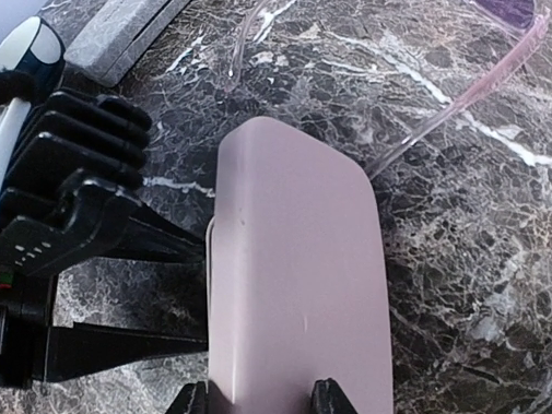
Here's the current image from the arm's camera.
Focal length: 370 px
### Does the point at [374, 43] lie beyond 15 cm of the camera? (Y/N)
Y

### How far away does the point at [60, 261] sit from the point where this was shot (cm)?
7.3

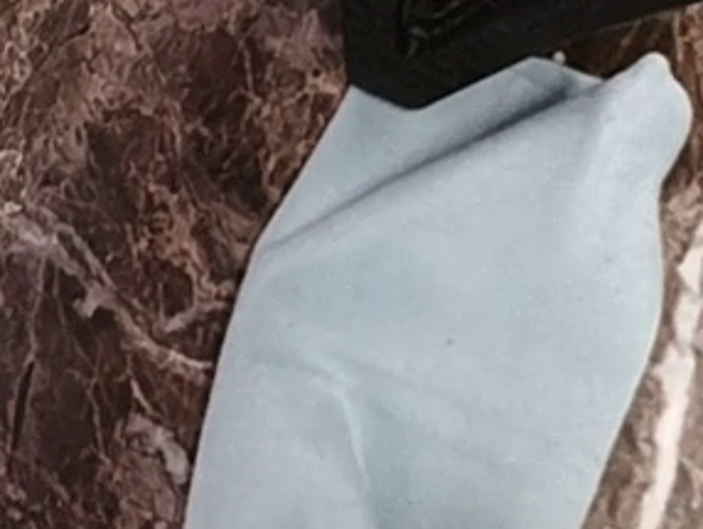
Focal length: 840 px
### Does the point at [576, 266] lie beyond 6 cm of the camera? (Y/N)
Y

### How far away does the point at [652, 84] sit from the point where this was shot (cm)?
13.5

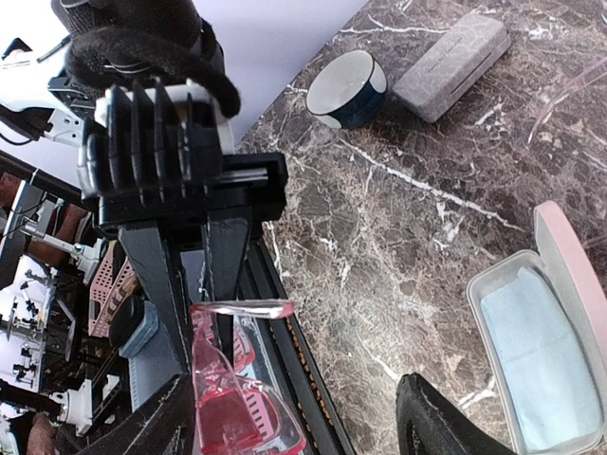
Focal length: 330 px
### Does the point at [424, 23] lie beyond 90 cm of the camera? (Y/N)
N

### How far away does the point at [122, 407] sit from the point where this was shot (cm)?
64.2

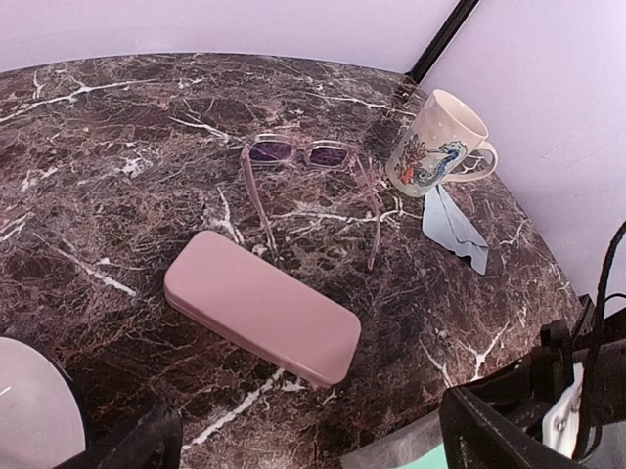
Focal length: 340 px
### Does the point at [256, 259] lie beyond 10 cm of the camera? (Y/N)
Y

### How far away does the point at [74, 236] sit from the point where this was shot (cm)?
25.0

